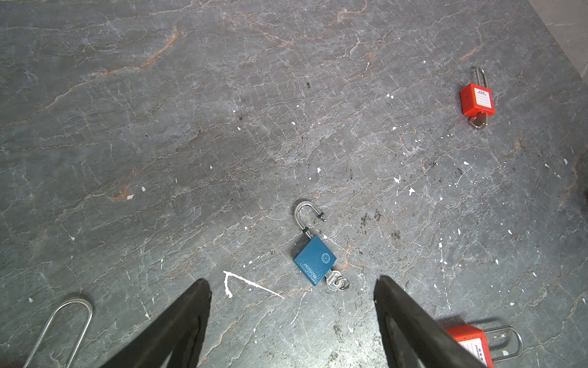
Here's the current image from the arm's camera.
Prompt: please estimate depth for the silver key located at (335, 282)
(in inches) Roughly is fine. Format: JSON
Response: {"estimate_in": 9}

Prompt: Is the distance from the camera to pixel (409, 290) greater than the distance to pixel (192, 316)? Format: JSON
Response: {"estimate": true}

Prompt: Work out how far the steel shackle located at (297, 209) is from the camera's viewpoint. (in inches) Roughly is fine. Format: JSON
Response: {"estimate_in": 10}

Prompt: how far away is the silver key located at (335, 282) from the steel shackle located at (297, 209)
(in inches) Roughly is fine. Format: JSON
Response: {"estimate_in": 3}

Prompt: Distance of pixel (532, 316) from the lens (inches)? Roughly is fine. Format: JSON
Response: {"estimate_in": 10}

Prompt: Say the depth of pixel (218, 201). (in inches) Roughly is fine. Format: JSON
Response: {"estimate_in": 9}

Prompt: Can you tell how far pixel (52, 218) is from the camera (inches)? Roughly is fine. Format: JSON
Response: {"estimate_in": 8}

